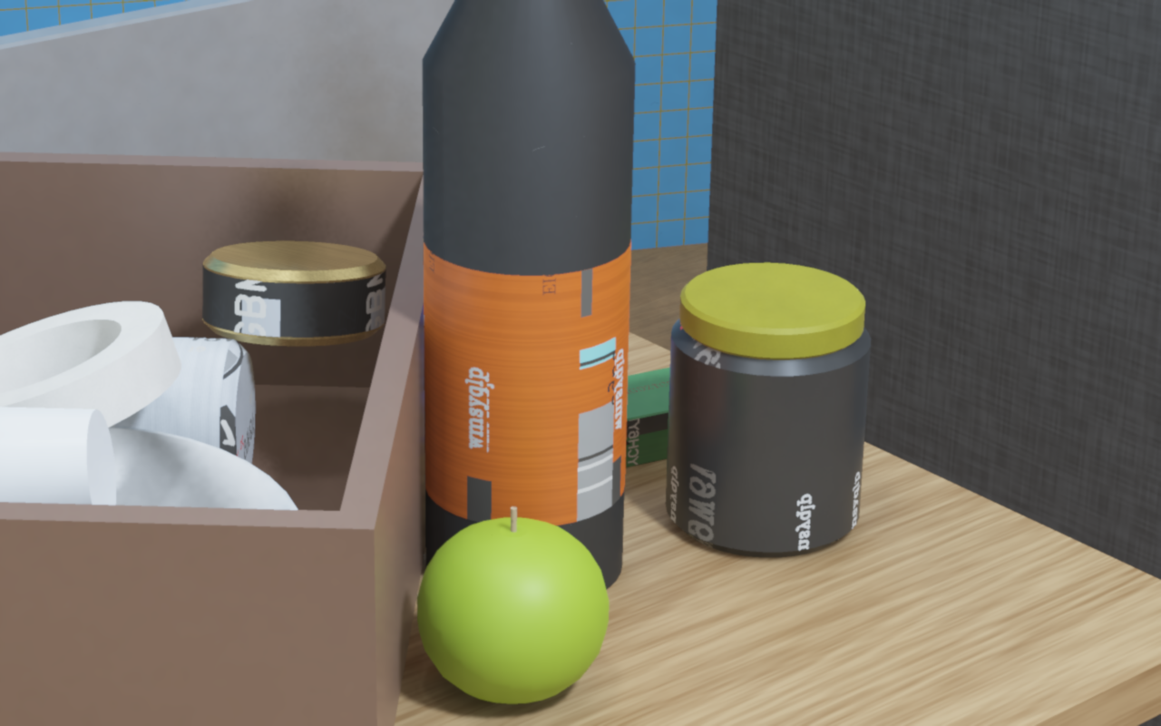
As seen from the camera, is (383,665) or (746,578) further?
(746,578)

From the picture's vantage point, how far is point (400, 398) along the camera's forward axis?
1.055 meters

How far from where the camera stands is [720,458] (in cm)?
117.4

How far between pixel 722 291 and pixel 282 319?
7.86 inches

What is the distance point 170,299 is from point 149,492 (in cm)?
21.4

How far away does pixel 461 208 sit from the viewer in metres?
1.081

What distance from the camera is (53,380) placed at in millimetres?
1092

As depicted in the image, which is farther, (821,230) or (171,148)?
(171,148)

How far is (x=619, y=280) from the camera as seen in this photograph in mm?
1110

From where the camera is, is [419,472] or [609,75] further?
[419,472]

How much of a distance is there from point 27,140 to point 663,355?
1.891 m

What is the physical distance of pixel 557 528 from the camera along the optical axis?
3.512ft

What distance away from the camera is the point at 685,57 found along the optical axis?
3.787 meters

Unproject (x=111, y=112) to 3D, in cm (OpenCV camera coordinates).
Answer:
(-56.7, -30.3, 320.5)

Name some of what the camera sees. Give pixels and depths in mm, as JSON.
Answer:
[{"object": "can", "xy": [294, 293], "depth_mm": 1201}]

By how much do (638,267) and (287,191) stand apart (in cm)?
251.7

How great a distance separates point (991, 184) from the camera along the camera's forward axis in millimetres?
1653

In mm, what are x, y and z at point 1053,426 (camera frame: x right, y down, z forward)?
(297, 40, 1663)
